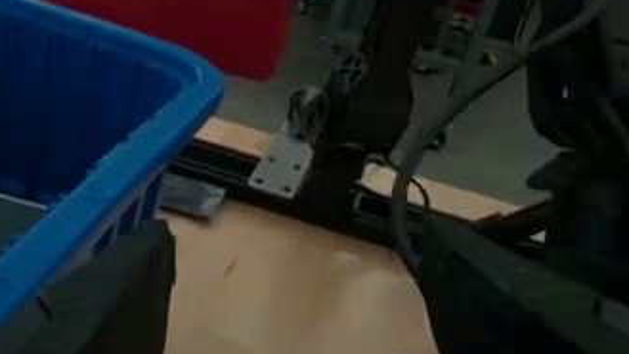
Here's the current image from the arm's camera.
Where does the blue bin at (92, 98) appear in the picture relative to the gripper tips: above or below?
above
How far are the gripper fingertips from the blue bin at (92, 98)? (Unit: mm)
about 327 mm
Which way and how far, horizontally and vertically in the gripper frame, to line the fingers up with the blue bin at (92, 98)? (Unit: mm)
112 mm left, 59 mm down
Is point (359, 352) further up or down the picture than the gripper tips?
down
